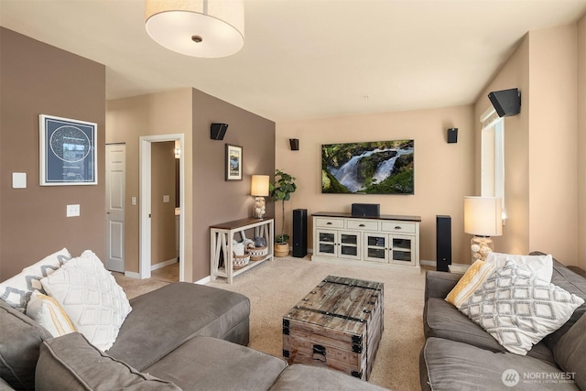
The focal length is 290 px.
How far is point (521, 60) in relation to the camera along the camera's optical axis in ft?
8.14

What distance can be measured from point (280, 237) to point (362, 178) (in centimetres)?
186

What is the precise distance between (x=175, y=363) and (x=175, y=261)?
370 cm

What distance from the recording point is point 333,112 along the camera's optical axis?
4.96 metres

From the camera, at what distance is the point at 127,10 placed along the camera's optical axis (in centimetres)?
205

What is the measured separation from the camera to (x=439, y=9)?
2.04 metres

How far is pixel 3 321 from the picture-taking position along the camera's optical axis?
3.54 ft

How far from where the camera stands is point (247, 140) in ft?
16.0

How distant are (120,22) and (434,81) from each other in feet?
10.8

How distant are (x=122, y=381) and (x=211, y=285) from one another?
122 inches

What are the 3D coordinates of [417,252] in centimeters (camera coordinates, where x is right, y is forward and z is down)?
(189, 434, 86)

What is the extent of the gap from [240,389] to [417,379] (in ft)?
4.42

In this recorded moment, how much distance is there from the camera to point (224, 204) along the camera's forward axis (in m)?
4.34

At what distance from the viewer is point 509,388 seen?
3.93 ft

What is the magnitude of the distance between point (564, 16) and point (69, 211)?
4.42 meters

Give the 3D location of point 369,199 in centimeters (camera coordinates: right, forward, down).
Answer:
(136, 510, 7)

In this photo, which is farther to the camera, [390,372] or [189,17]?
[390,372]

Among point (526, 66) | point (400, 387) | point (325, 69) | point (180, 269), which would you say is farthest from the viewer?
point (180, 269)

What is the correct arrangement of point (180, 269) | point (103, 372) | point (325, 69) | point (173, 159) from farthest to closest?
point (173, 159) → point (180, 269) → point (325, 69) → point (103, 372)

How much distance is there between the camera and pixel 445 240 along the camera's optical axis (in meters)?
4.13

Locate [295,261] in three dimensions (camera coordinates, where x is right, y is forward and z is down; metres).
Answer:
(0.04, 4.98, 1.15)

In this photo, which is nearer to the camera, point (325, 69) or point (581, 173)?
point (581, 173)

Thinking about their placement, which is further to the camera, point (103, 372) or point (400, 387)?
point (400, 387)
